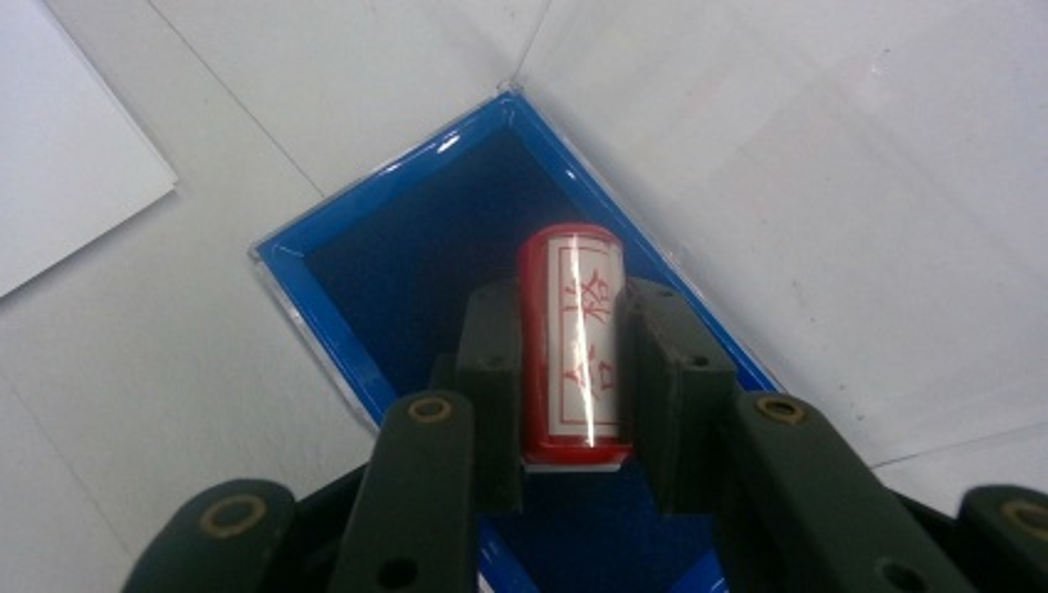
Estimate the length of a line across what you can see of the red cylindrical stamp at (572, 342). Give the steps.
Real size ~ 4.1 cm
Edges: (569, 225), (577, 465)
Size in the image = sqrt((577 - 569)**2 + (465 - 225)**2) = 240 px
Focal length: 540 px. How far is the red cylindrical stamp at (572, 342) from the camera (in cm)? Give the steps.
Distance from the camera = focal length * real size / size in the image = 540 * 4.1 / 240 = 9.2 cm
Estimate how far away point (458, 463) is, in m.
0.061
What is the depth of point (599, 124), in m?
0.170
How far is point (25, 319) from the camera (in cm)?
14.1
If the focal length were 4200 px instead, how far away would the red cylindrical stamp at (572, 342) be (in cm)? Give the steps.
Distance from the camera = focal length * real size / size in the image = 4200 * 4.1 / 240 = 71.8 cm
